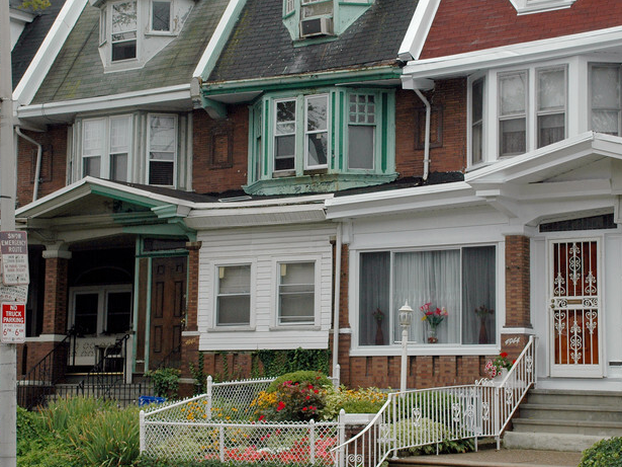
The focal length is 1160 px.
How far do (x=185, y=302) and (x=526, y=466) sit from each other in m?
10.1

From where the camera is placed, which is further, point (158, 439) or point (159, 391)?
point (159, 391)

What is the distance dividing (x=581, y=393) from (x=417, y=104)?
22.3 feet

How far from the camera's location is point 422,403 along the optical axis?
642 inches

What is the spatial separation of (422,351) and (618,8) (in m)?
6.61

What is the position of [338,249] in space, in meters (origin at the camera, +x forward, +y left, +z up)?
(20.79, -0.49, -0.29)

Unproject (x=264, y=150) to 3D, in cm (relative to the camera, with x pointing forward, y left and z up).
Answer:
(2248, 90, 161)

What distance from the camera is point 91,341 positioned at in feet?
84.2

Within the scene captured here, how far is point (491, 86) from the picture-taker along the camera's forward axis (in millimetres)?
20115

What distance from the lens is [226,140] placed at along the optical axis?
23.8 m

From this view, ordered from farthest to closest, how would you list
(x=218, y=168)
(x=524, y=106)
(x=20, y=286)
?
(x=218, y=168)
(x=524, y=106)
(x=20, y=286)

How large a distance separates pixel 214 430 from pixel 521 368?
189 inches

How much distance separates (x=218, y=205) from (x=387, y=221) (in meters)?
3.32

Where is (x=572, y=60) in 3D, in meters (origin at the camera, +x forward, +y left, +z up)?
(19.27, -4.36, 2.88)

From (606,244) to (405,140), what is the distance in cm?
497

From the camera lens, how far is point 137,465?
16066mm

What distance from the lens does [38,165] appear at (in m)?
25.5

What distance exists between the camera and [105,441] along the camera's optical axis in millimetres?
16582

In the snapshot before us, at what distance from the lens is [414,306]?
66.3 feet

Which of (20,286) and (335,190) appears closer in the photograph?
(20,286)

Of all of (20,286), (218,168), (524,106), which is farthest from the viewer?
(218,168)

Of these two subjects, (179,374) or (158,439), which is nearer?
(158,439)

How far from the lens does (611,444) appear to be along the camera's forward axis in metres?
14.0
